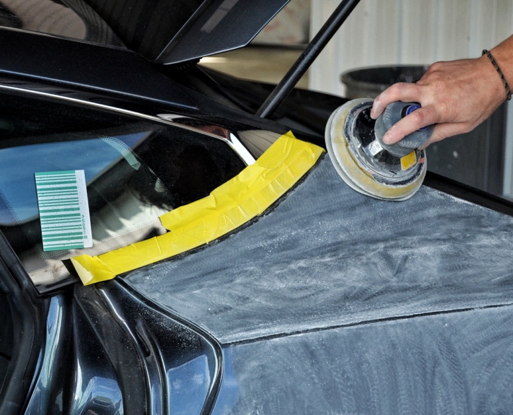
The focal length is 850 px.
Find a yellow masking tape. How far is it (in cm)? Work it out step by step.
Pixel: (211, 212)
Endpoints: (84, 283), (320, 148)
Span in the image = sqrt((320 - 84)^2 + (283 - 148)^2) = 272 px
Physical span ≈ 32.5 cm
Depth = focal length * physical span / span in the image = 850 * 32.5 / 272 = 101.6 cm
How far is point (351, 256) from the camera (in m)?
1.02
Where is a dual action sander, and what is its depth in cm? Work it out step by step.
Pixel: (374, 153)
Endpoints: (334, 113), (419, 187)
Span in the image = sqrt((419 - 334)^2 + (187 - 113)^2) = 113 px
Physical span ≈ 13.9 cm
Depth = focal length * physical span / span in the image = 850 * 13.9 / 113 = 104.6 cm
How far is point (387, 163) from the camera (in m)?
1.05
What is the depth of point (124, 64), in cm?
102.2
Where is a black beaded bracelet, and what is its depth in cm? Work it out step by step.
Pixel: (500, 73)
Endpoints: (485, 49), (510, 99)
Span in the image = sqrt((510 - 485)^2 + (99 - 49)^2) = 56 px
Physical span ≈ 7.5 cm
Depth = focal length * physical span / span in the image = 850 * 7.5 / 56 = 113.8 cm
